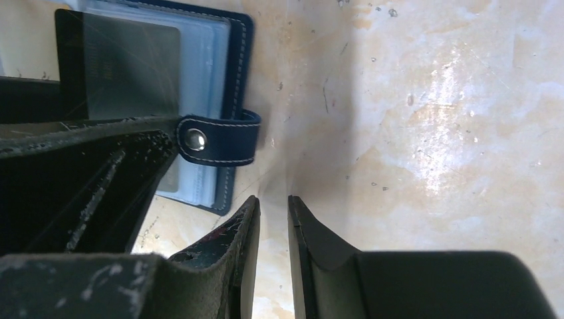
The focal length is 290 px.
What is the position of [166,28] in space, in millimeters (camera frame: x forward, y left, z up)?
(130, 53, 60)

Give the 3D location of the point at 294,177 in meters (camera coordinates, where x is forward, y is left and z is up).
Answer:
(0.148, -0.006, -0.008)

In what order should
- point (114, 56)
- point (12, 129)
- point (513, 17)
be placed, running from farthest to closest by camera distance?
point (114, 56), point (513, 17), point (12, 129)

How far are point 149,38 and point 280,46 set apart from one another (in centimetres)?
6.1

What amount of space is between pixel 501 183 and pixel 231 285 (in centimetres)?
12.2

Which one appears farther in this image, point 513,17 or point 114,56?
point 114,56

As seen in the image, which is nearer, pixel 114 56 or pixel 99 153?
pixel 99 153

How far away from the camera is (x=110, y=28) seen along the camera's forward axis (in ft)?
0.43

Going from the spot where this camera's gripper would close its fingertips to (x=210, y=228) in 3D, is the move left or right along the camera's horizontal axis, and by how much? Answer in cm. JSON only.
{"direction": "left", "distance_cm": 3.9}

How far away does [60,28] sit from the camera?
0.13 m

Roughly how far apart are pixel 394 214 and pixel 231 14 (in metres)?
0.12

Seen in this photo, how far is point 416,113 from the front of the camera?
0.12 meters

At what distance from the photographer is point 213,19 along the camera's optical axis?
0.13 metres

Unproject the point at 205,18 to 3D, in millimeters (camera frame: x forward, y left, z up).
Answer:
(128, 34, 64)

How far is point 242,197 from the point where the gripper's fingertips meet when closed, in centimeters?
2.1

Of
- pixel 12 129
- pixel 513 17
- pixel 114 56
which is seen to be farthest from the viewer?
pixel 114 56

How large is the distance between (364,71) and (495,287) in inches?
4.18

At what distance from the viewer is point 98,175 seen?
93 mm

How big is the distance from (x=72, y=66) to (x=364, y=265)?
0.519ft

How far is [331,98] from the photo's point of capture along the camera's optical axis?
0.13 meters

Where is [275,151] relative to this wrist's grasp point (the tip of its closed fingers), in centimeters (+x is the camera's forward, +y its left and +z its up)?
(-0.3, 0.0, 2.5)

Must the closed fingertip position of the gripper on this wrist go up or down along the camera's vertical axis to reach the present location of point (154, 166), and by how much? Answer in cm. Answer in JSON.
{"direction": "up", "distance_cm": 1.8}

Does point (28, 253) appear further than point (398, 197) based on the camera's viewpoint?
No

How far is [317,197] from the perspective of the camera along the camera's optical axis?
5.84 inches

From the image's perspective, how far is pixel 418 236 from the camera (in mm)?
142

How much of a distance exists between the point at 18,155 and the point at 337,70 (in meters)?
0.11

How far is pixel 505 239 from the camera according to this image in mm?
131
